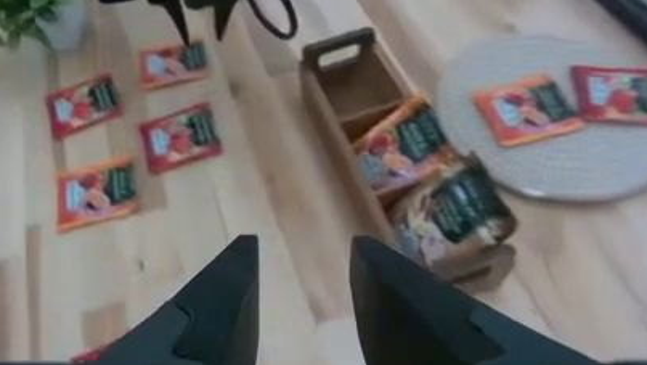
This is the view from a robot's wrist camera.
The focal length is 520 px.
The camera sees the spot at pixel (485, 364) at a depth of 6.2 cm.
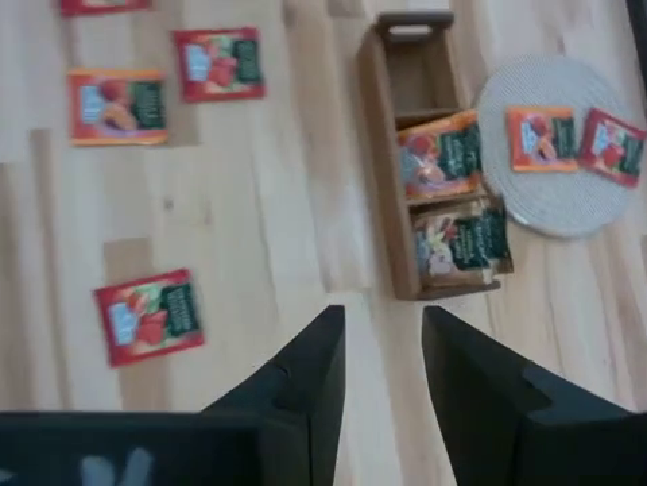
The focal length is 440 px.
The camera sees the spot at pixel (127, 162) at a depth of 37.7 cm.
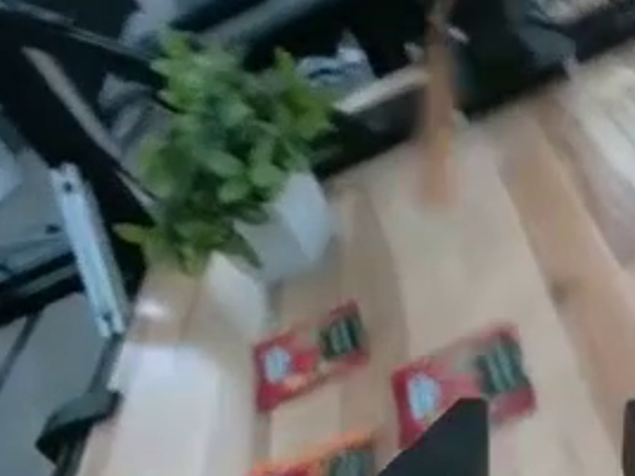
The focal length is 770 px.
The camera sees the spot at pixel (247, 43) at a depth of 103.2 cm.
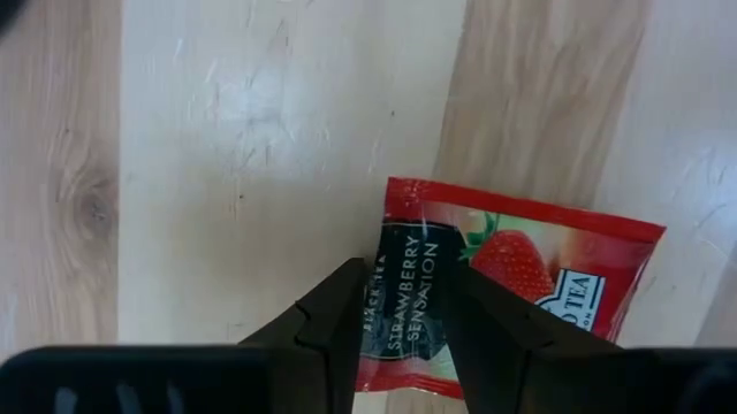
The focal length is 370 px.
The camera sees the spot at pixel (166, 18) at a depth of 9.3 cm.
